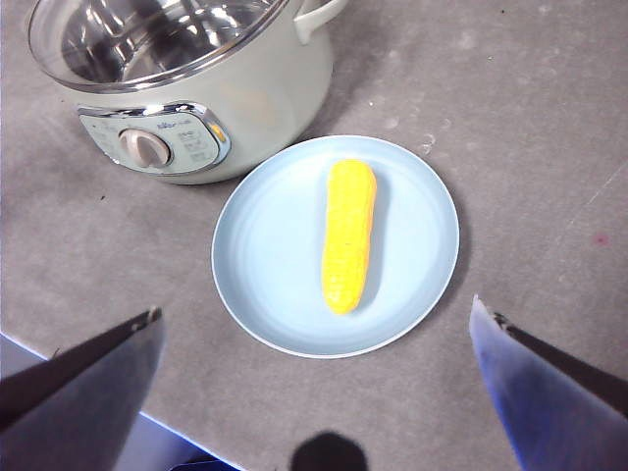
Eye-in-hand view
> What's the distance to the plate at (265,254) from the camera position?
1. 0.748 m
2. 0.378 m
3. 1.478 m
2. 0.378 m
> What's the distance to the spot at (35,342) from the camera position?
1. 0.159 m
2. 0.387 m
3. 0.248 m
2. 0.387 m
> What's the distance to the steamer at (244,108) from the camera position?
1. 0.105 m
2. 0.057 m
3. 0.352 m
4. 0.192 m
3. 0.352 m
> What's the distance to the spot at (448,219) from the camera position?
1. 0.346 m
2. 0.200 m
1. 0.346 m
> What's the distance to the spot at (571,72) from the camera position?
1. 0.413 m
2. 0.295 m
1. 0.413 m
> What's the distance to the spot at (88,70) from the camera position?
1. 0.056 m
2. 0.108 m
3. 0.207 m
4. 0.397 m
4. 0.397 m
